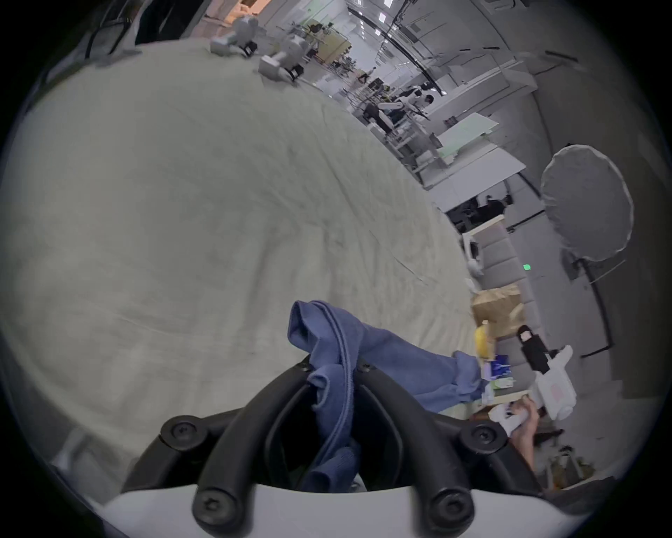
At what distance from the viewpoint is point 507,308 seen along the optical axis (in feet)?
2.151

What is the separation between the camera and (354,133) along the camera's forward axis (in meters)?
0.615

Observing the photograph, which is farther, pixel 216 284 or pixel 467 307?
pixel 467 307

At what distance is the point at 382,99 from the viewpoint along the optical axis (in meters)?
3.114

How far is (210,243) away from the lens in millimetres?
171

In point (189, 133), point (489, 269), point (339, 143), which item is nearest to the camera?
point (189, 133)

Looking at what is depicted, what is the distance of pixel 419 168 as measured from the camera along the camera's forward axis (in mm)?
3517

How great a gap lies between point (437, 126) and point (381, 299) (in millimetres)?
5961

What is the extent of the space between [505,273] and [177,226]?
1.462m

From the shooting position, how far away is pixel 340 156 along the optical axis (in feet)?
1.432

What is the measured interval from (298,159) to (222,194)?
0.578ft

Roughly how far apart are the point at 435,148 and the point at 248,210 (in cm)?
412.1

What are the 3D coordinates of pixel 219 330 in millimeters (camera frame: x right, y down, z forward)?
(-103, 54, 151)

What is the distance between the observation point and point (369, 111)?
9.781ft

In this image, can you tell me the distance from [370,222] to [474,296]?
0.793 metres

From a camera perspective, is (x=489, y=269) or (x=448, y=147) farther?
(x=448, y=147)

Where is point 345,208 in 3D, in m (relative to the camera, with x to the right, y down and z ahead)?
(0.017, -0.112, 0.350)

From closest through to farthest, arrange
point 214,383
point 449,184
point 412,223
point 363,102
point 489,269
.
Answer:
point 214,383 < point 412,223 < point 489,269 < point 449,184 < point 363,102

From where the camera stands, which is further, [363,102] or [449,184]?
[363,102]

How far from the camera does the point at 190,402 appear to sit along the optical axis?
109mm

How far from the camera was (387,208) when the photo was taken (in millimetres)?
487

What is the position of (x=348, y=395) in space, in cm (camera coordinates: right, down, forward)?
(0.6, 5.8, 8.0)

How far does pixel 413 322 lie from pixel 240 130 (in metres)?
0.467
